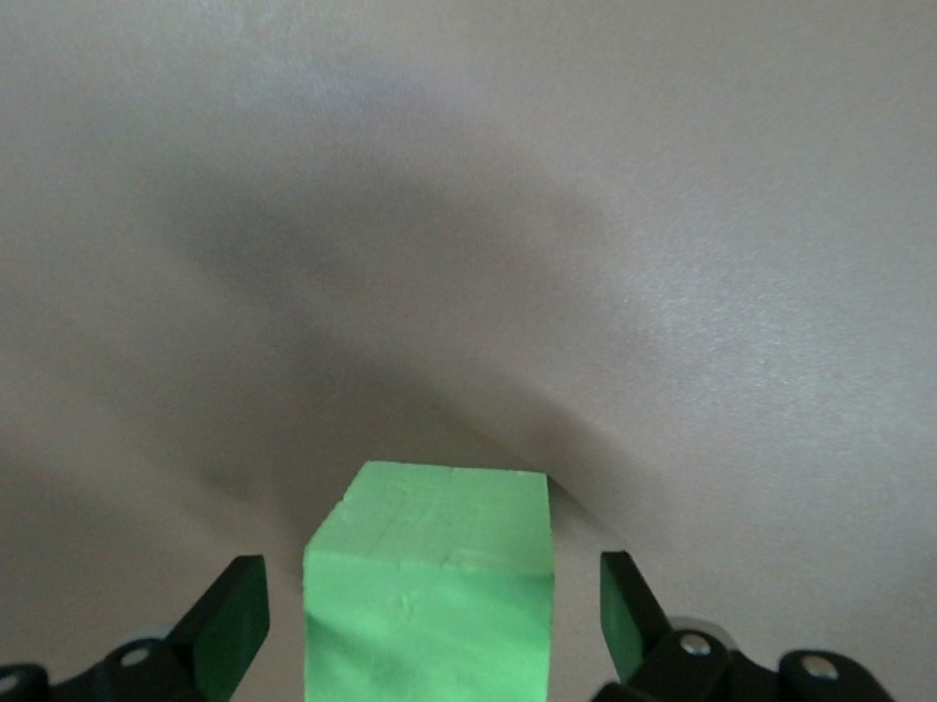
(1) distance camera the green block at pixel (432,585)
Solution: Somewhere near 12.7 cm.
